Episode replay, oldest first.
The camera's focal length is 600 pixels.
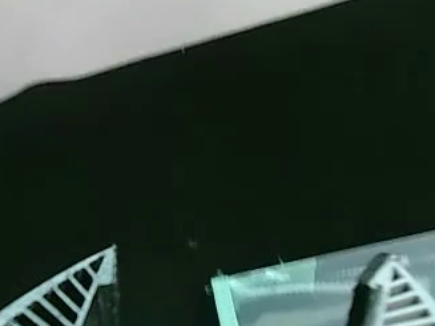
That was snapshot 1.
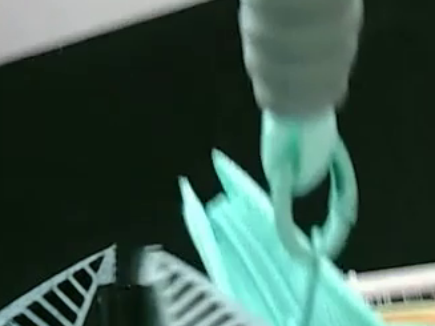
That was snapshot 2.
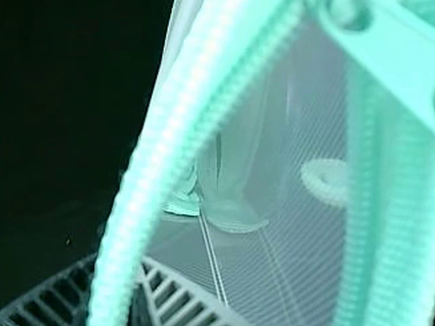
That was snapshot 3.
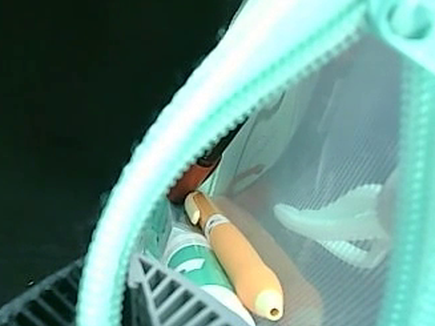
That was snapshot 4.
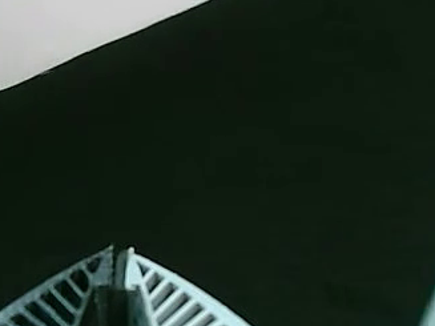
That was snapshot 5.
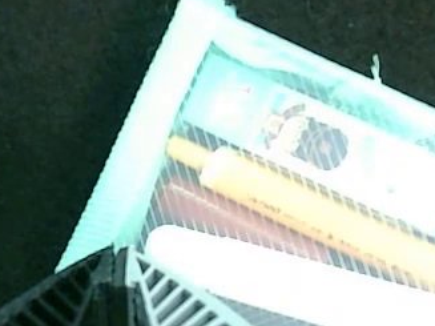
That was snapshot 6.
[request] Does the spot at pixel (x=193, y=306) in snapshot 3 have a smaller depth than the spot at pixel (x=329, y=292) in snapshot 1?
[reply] Yes.
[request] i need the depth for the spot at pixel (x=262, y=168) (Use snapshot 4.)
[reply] Around 21.5 centimetres.
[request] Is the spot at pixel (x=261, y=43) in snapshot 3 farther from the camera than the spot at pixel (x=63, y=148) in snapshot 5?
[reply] No.
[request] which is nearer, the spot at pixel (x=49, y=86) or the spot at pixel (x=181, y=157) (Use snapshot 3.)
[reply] The spot at pixel (x=181, y=157).
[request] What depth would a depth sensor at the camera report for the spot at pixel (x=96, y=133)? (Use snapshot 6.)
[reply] Around 17.3 centimetres.
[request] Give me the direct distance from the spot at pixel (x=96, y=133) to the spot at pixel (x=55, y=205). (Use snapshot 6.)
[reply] Around 2.4 centimetres.
